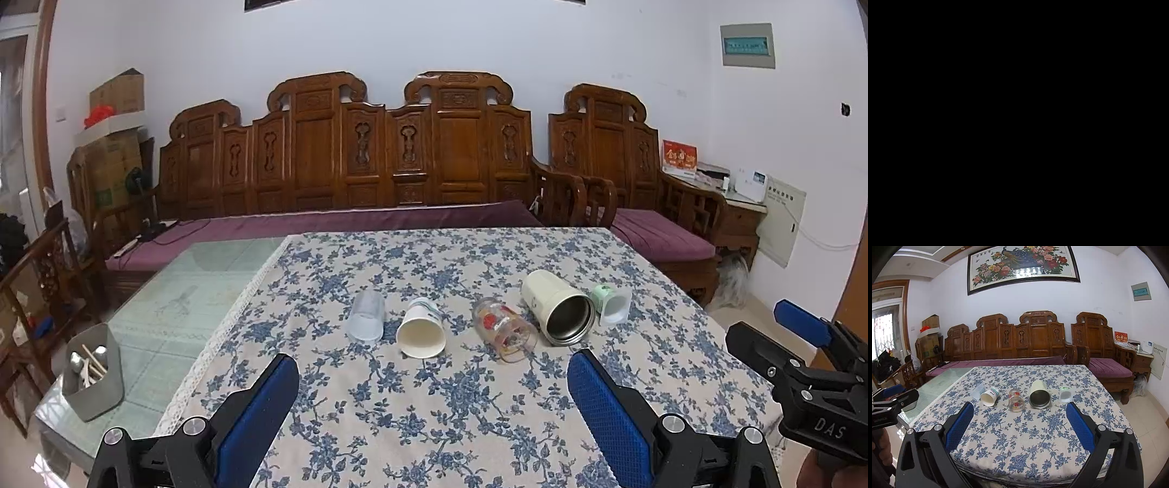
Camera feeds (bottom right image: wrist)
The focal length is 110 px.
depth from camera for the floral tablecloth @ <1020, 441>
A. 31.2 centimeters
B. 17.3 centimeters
A
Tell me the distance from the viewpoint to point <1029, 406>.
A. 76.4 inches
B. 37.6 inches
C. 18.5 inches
C
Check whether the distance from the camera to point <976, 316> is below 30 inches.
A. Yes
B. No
B
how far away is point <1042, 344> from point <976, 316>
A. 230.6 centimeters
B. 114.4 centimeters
B
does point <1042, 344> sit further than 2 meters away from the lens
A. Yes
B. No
B
